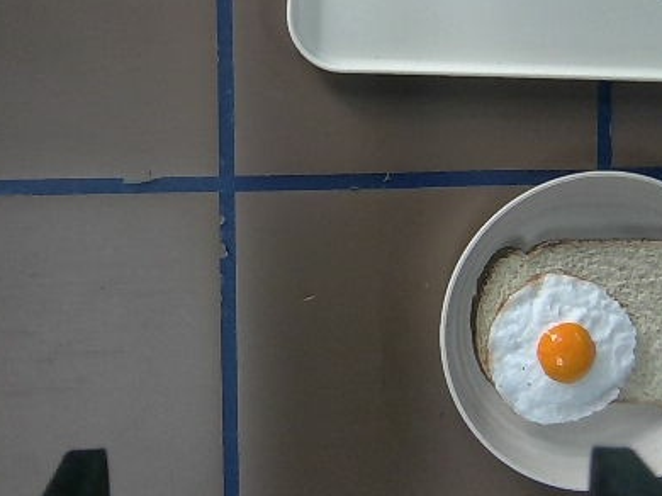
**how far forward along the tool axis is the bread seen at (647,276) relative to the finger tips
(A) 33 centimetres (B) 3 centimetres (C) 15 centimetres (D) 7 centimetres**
A

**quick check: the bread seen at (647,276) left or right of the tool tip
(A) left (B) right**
B

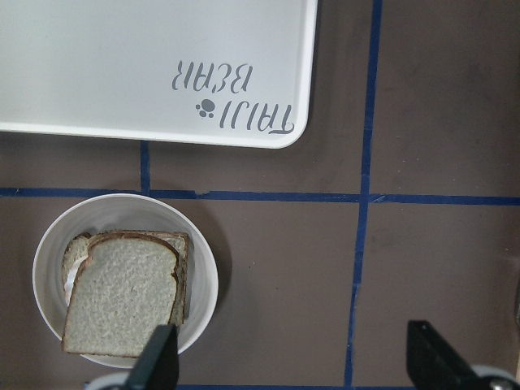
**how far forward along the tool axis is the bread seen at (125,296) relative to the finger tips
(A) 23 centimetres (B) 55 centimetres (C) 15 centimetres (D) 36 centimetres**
A

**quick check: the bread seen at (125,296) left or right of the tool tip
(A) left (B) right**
A

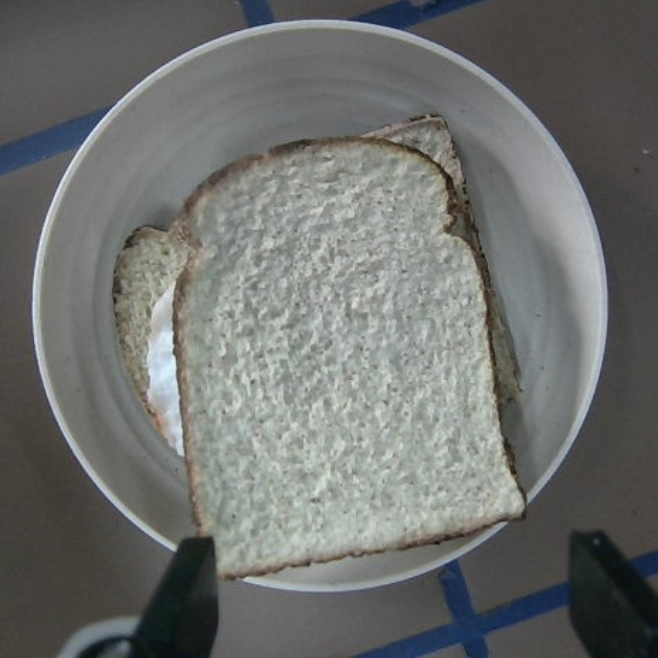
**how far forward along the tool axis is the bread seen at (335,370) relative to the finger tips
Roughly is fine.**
5 centimetres

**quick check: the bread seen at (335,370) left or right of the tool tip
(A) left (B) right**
A

